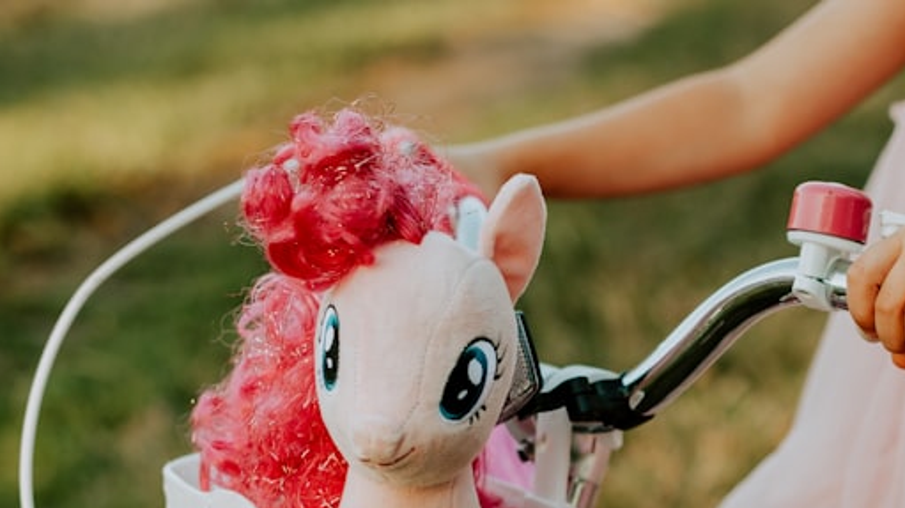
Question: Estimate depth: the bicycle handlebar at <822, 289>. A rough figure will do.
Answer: 1.3 metres.

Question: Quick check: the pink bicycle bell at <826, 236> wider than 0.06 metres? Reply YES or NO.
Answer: NO.

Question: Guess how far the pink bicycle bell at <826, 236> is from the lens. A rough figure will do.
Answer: 1.3 metres.

